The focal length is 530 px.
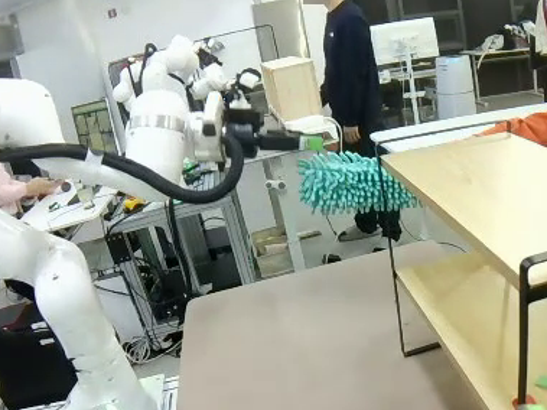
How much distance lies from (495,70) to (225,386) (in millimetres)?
4916

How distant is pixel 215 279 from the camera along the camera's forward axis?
2.78 metres

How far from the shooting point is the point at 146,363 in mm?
2329

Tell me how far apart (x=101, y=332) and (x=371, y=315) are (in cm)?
49.9

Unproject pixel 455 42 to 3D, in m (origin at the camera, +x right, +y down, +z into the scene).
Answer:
(1.796, -1.693, 4.986)

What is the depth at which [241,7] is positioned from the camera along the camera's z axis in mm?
4834

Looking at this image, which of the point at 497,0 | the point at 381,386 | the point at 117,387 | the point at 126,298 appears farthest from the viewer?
the point at 497,0

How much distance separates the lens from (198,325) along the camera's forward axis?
1.09 metres

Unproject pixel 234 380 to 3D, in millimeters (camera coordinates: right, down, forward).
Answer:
(-72, 301, 876)

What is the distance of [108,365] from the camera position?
36.60 inches

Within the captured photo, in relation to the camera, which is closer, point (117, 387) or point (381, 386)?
point (381, 386)

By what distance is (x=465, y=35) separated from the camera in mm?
4965

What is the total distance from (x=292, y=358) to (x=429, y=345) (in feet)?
0.79

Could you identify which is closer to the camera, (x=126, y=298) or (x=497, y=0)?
(x=126, y=298)

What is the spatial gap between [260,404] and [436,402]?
279mm

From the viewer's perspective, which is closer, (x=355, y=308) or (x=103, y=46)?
(x=355, y=308)

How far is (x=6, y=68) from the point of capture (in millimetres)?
4743

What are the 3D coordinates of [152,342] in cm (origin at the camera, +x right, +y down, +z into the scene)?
(-59.6, 65.0, 244.4)

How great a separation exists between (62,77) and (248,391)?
488.3 centimetres

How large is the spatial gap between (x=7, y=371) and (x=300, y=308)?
5.706 ft

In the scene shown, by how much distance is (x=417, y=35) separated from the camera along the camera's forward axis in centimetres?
442.6

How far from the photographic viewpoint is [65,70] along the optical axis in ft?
16.15

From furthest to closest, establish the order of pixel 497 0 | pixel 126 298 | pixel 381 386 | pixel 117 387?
pixel 497 0 → pixel 126 298 → pixel 117 387 → pixel 381 386
